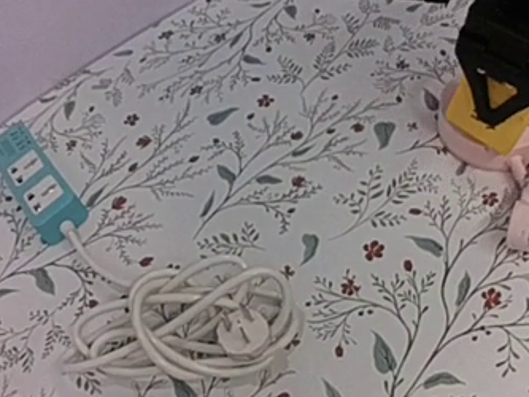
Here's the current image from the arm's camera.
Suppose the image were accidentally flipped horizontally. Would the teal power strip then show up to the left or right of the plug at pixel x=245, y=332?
Right
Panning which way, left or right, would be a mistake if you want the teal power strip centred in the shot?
Right
